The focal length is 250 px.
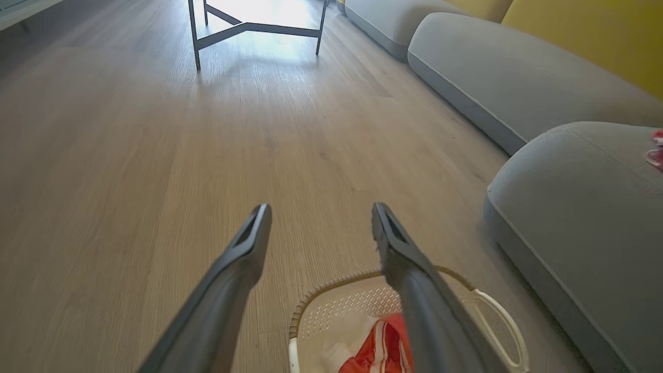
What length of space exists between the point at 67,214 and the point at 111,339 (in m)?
0.309

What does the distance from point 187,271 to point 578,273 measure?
72.7cm

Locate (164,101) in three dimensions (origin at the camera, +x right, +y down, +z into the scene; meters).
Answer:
(-0.575, -0.268, 0.877)

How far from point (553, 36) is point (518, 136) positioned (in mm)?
839

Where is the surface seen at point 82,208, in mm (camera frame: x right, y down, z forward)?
(-539, 65, 538)

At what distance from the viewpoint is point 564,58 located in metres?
0.976

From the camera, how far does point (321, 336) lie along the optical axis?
0.409 m

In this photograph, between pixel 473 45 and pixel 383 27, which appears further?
pixel 383 27

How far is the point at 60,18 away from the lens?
126.0cm

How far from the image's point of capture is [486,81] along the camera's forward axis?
105.1 centimetres

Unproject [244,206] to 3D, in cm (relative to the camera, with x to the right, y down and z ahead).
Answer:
(-20.7, 6.8, 62.0)

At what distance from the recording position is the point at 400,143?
959mm

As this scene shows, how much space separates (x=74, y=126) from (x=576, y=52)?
2088 millimetres

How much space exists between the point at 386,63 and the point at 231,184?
1.370 meters

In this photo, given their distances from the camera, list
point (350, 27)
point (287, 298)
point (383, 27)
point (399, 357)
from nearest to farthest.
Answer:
1. point (399, 357)
2. point (287, 298)
3. point (383, 27)
4. point (350, 27)

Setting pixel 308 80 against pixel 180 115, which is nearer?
pixel 180 115

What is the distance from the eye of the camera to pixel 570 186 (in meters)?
0.456

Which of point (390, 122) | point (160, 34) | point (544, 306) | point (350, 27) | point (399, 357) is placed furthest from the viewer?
point (350, 27)

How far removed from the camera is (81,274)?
0.445m

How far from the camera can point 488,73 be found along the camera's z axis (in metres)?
1.043

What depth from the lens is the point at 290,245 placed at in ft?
1.855

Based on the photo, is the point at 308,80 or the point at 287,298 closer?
the point at 287,298

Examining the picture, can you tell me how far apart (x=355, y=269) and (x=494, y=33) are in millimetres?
1249
